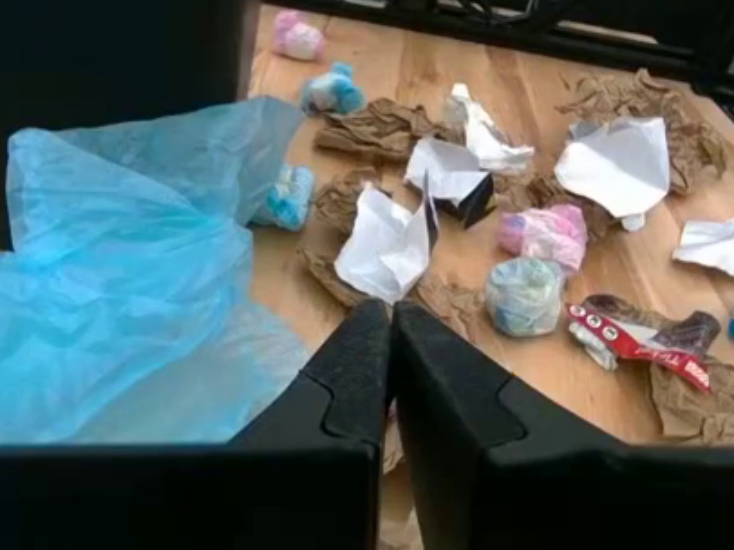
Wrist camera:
1. Robot, how far are your fingertips from the bin at (31, 53)?
0.197 m.
